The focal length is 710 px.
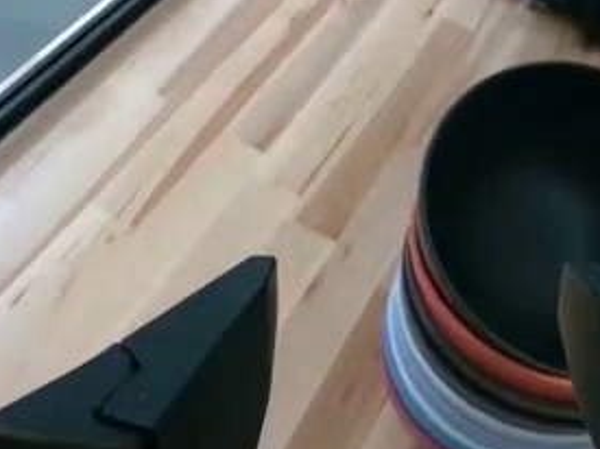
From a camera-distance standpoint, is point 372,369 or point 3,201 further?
point 3,201

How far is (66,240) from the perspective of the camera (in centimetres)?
53.8

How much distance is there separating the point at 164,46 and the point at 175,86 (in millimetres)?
52

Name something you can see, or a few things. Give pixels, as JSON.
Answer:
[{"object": "topmost bowl", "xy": [581, 219]}]

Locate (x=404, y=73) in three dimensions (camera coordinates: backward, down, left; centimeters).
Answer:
(-65.5, -14.4, -10.0)

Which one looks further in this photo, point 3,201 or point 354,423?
point 3,201

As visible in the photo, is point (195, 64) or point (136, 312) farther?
point (195, 64)

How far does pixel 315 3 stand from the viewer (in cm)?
70.2

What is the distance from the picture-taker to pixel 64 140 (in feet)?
1.930

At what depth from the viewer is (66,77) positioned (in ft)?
2.045

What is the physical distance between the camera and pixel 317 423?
0.473 meters

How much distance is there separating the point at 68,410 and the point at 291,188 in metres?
0.512

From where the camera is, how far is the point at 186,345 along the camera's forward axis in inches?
3.09

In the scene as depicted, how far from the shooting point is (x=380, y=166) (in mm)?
594

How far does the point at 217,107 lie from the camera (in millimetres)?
618

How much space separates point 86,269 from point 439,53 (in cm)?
38.1

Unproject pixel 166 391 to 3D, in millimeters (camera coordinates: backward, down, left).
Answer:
(-69, 16, 12)

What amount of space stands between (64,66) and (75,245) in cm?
17.8
